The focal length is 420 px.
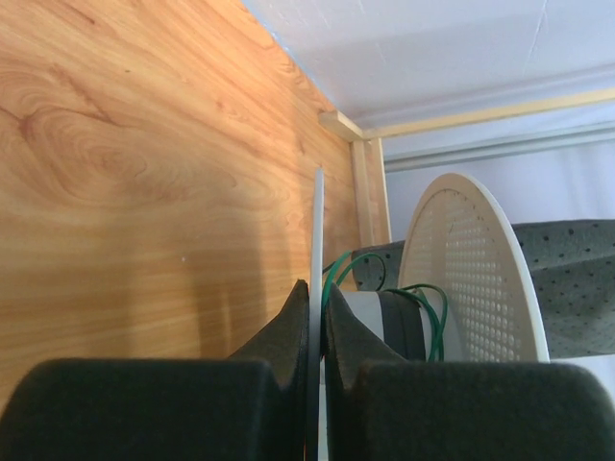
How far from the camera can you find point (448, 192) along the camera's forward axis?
7.55 inches

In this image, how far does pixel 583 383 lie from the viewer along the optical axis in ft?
0.107

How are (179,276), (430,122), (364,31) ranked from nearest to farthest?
(179,276), (364,31), (430,122)

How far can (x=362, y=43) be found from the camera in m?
0.401

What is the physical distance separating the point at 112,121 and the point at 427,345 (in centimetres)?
17.6

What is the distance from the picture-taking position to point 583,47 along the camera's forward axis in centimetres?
43.7

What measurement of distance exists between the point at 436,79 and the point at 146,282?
0.424 m

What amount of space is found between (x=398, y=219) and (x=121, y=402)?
0.818 m

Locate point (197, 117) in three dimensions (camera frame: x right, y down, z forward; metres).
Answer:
(-0.067, -0.069, 0.256)

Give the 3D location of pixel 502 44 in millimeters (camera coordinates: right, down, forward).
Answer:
(201, -192, 419)

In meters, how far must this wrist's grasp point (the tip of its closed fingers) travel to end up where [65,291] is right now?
0.098

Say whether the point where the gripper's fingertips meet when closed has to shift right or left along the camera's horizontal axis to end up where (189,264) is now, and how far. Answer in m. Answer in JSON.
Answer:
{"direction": "left", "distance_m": 0.070}

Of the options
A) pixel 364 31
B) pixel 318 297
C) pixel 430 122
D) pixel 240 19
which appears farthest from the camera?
pixel 430 122

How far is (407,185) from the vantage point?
2.696 ft

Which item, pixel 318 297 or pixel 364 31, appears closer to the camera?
pixel 318 297

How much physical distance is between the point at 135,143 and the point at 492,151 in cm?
70.8

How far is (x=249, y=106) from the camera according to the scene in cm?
32.3

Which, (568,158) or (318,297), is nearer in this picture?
(318,297)

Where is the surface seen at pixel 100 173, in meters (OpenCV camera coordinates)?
(-0.090, -0.025, 0.183)

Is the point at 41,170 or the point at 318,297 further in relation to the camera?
the point at 41,170

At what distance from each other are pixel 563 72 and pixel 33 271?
0.576m

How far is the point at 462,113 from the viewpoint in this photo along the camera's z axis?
54.2 cm

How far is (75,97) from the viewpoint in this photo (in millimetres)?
175

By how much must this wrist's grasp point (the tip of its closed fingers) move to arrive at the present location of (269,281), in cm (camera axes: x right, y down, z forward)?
(-3.3, 2.0, 17.5)

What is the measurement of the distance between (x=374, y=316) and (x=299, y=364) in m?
0.117

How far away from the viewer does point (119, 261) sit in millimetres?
188

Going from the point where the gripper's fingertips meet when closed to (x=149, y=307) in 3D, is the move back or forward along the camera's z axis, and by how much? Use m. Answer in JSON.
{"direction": "forward", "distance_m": 0.053}
